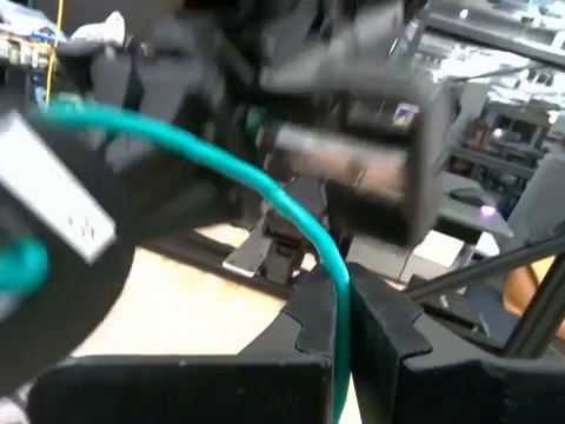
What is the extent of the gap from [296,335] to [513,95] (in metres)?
3.844

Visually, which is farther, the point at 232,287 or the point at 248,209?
the point at 232,287

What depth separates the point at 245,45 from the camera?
0.128m

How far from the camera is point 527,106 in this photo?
317.0 centimetres

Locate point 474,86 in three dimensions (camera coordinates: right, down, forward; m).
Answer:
(1.693, -1.103, 3.288)

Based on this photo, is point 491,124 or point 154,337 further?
point 491,124

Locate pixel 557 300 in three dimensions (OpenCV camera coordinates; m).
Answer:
(0.357, 0.115, 0.477)

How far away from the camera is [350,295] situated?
0.086 meters

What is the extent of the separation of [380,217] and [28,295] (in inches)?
3.55

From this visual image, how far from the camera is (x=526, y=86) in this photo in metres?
3.148

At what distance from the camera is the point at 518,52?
3126 millimetres

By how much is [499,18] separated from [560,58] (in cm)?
60.5

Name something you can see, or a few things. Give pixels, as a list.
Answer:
- teal cord (337, 277)

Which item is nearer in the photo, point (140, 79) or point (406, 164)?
point (406, 164)

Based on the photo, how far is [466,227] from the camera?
85.1 centimetres

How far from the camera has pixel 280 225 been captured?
0.522 metres

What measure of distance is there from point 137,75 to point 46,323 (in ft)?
0.283

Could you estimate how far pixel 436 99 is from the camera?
0.086 metres
